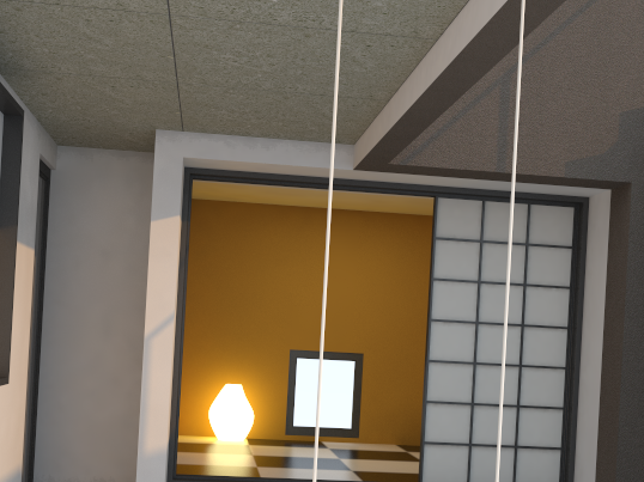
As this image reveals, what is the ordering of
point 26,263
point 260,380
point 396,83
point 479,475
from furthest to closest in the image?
point 260,380
point 479,475
point 26,263
point 396,83

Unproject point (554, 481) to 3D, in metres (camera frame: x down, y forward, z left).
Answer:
(1.55, 6.68, -1.50)

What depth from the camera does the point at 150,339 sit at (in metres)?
6.02

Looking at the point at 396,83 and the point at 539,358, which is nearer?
the point at 396,83

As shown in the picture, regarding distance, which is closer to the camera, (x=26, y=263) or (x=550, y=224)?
(x=26, y=263)

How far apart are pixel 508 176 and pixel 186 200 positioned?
1.93m

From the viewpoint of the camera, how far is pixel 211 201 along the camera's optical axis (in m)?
9.29

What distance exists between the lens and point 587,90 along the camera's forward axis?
240 inches

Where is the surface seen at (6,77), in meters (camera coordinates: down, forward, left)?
(-0.76, 5.04, 1.47)

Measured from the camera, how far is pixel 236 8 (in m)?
3.78

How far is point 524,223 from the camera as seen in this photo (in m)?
6.80

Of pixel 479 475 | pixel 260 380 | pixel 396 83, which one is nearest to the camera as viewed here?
pixel 396 83

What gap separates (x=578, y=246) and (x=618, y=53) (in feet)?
4.18

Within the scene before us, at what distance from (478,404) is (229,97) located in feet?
8.82

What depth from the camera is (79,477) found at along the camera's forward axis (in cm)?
670

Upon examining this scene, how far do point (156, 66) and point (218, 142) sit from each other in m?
1.51

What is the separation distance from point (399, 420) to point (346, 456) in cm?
125

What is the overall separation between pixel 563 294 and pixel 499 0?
393cm

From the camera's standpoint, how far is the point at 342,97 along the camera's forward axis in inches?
198

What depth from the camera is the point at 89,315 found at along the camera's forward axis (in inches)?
267

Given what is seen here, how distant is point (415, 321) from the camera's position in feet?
30.8

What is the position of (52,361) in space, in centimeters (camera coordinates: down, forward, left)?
(77, 674, 172)

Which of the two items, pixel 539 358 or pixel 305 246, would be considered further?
pixel 305 246
